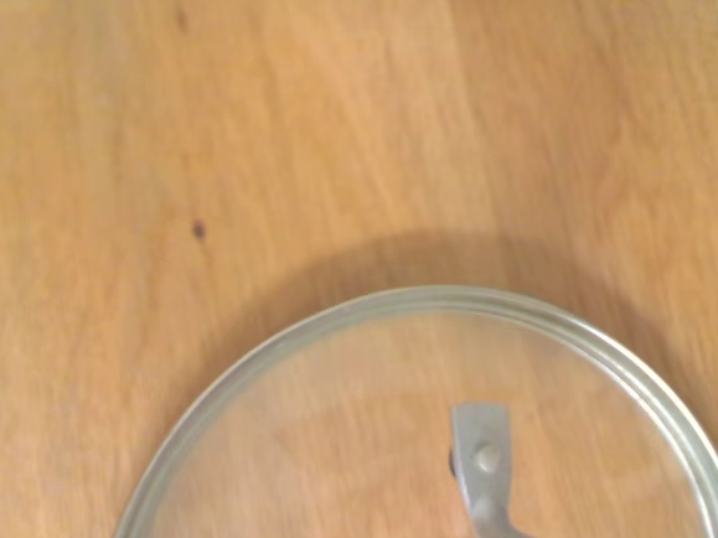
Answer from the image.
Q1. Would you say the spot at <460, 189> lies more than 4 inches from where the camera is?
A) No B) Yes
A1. B

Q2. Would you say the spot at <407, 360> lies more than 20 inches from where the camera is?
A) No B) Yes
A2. A

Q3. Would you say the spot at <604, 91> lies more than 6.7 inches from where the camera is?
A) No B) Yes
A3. B

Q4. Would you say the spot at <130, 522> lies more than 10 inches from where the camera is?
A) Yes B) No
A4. B

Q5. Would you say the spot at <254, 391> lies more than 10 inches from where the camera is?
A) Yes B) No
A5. B

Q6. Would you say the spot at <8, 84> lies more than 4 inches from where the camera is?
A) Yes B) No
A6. A

